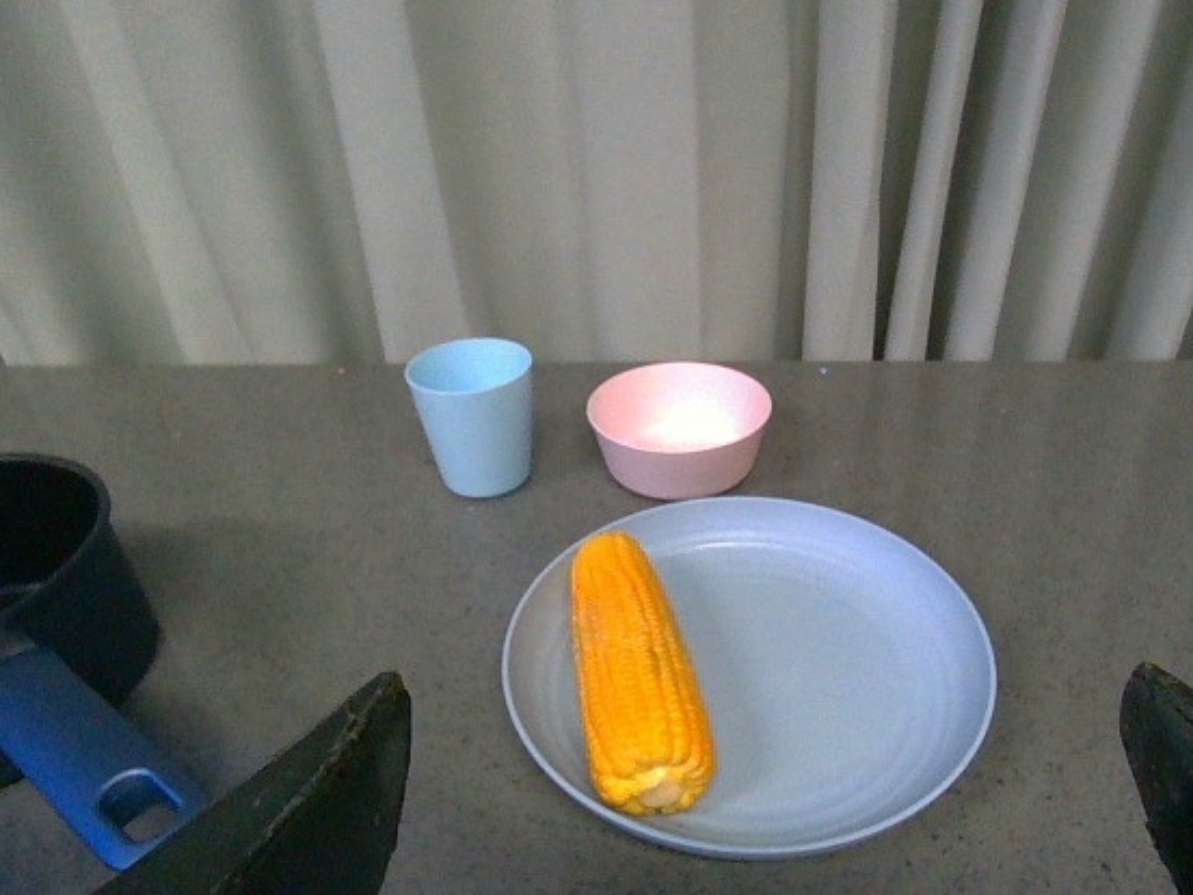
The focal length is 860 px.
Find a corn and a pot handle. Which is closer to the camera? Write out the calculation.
Corn: at (638, 666), depth: about 36.0 cm
Pot handle: at (76, 757), depth: about 27.0 cm
Depths: 27.0 < 36.0
Answer: pot handle
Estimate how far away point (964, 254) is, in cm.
66.7
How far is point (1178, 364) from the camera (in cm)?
71.6
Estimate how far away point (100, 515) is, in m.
0.396
